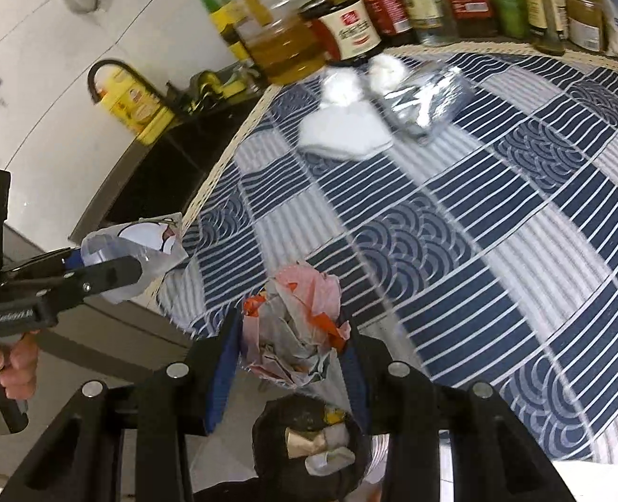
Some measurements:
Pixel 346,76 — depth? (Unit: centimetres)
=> From where the picture was taken, pixel 346,76 is about 26.7 cm away.
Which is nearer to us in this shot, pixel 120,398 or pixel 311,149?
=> Comparing how far pixel 120,398 and pixel 311,149 are from the camera, the nearer is pixel 120,398.
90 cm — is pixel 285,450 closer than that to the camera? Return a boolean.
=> true
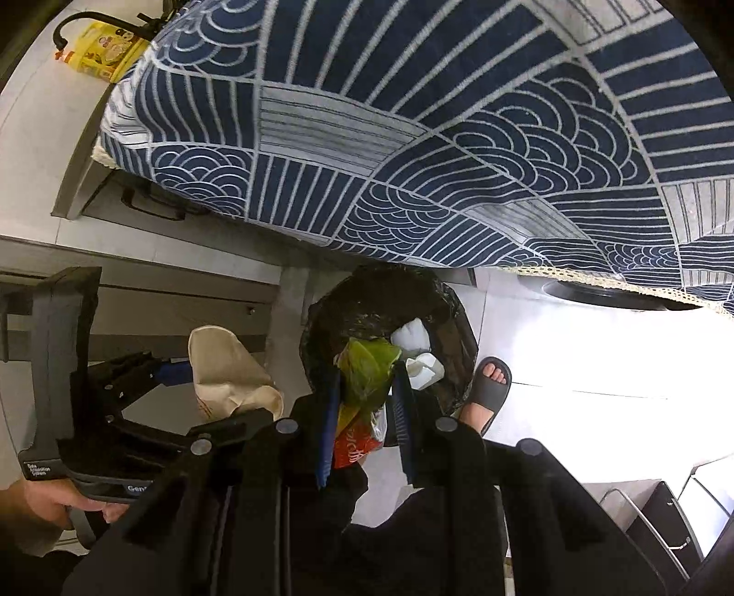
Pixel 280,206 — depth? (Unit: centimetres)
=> From where the picture was taken, pixel 280,206 is about 19.2 cm away.
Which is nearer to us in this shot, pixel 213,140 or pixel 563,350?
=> Comparing how far pixel 213,140 and pixel 563,350 are from the camera, the nearer is pixel 213,140.
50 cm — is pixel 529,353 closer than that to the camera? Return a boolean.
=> false
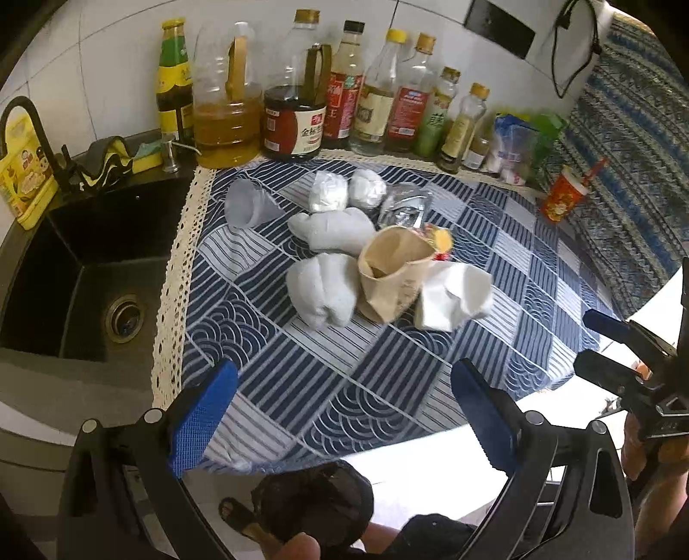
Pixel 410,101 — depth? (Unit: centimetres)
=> From where the picture was taken, pixel 410,101 is about 37.9 cm away.
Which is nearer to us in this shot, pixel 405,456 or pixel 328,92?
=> Comparing how far pixel 405,456 and pixel 328,92 are from the camera, the nearer is pixel 328,92.
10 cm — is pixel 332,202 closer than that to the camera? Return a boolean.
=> false
